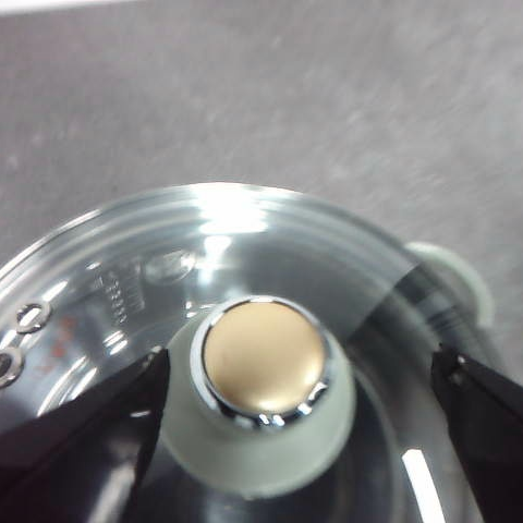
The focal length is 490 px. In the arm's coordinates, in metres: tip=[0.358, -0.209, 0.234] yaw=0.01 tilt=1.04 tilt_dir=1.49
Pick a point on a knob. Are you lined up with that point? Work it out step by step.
Knob: at (263, 381)
Spot straight below the gripper: (288, 402)
Gap right in the picture ~ -0.009 m
Gap up in the picture ~ 0.006 m
Picture right, in the arm's axes = (cos(yaw), sin(yaw)) = (cos(0.01), sin(0.01)) = (1.000, 0.010)
Picture up, in the arm's axes = (-sin(yaw), cos(yaw)) = (-0.010, 1.000)
Move = gap right * picture right + gap up * picture up = -0.009 * (1.000, 0.010) + 0.006 * (-0.010, 1.000) = (-0.009, 0.006) m
Goal = tip + move = (0.358, -0.209) + (-0.009, 0.006) = (0.349, -0.203) m
Distance to move = sqrt((-0.009)**2 + 0.006**2) = 0.011 m
Lined up (within 0.02 m)? 0.011 < 0.02, so yes
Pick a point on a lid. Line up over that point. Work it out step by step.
Lid: at (109, 283)
Spot straight below the gripper: (288, 402)
Gap right in the picture ~ -0.082 m
Gap up in the picture ~ 0.083 m
Picture right, in the arm's axes = (cos(yaw), sin(yaw)) = (cos(0.01), sin(0.01)) = (1.000, 0.010)
Picture up, in the arm's axes = (-sin(yaw), cos(yaw)) = (-0.010, 1.000)
Move = gap right * picture right + gap up * picture up = -0.082 * (1.000, 0.010) + 0.083 * (-0.010, 1.000) = (-0.083, 0.082) m
Goal = tip + move = (0.358, -0.209) + (-0.083, 0.082) = (0.275, -0.127) m
Distance to move = sqrt((-0.083)**2 + 0.082**2) = 0.117 m
Already lined up (within 0.02 m)? 0.117 >= 0.02, so no
